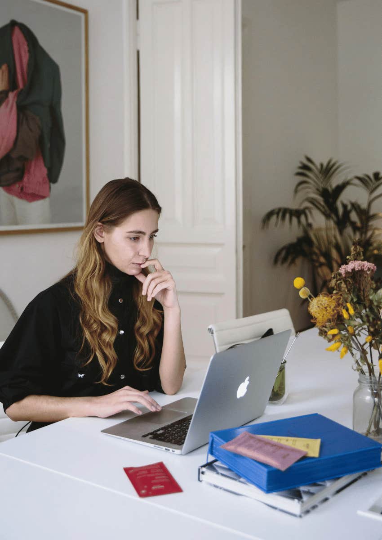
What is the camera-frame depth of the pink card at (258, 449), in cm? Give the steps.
Opposite edges: (221, 446), (305, 456)
Physical size across the view: about 14.6 cm
Size in pixels = sqrt((305 - 221)^2 + (456 - 446)^2) = 85 px
Focal length: about 620 px
Distance = focal length * physical size / size in pixels = 620 * 14.6 / 85 = 106.5 cm
